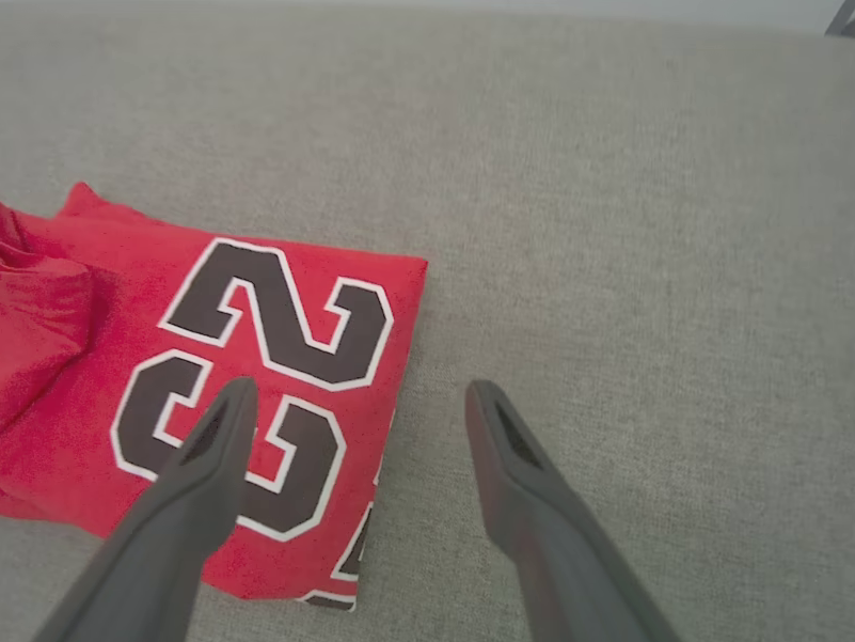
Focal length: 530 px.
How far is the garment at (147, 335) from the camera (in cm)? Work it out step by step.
True size: about 12.0 cm
Edges: (104, 534), (172, 225)
Size in the image = sqrt((172 - 104)^2 + (534 - 225)^2) = 316 px
Distance from the camera = focal length * true size / size in the image = 530 * 12.0 / 316 = 20.1 cm
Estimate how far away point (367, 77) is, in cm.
31.9
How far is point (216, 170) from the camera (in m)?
0.289
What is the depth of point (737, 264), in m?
0.227
